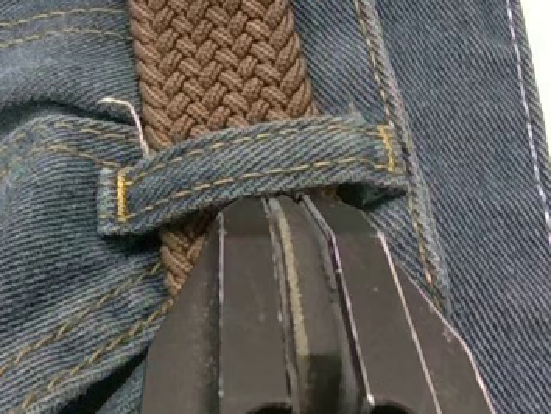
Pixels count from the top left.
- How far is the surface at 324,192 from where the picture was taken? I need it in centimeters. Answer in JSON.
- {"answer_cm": 9.7}
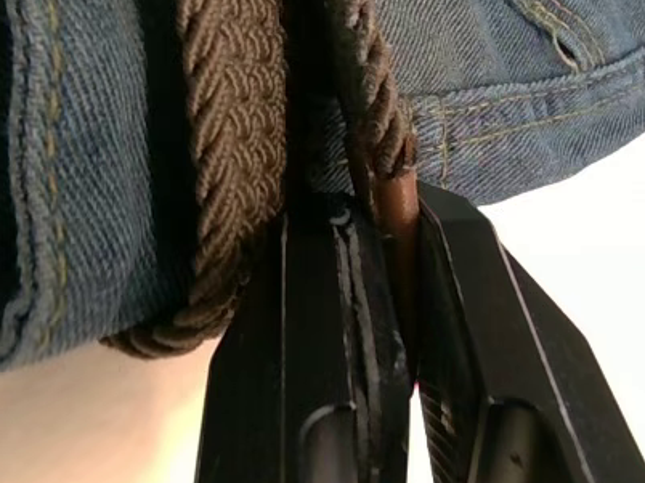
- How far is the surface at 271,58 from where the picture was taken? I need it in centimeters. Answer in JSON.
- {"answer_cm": 7.8}
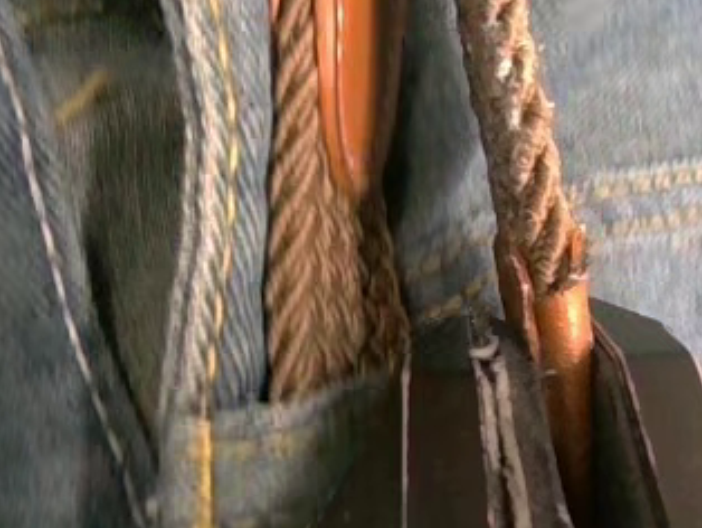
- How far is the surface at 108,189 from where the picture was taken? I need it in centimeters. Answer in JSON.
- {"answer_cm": 10.7}
